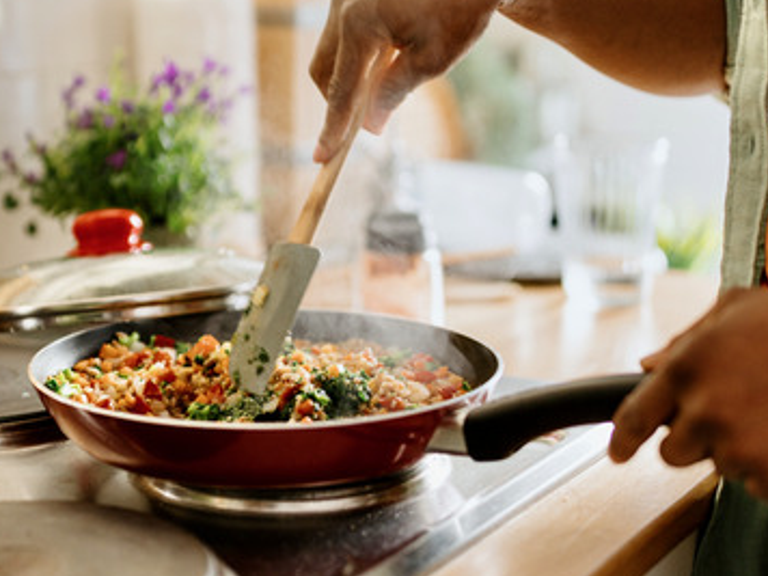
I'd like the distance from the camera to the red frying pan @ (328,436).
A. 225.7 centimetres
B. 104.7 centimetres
B. 104.7 centimetres
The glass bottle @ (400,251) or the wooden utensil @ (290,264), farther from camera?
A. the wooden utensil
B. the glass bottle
B. the glass bottle
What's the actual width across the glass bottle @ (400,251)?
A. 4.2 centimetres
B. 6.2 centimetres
B. 6.2 centimetres
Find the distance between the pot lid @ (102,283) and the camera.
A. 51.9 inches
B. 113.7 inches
A. 51.9 inches
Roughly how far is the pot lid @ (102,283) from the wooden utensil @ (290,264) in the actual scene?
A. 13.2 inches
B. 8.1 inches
B. 8.1 inches
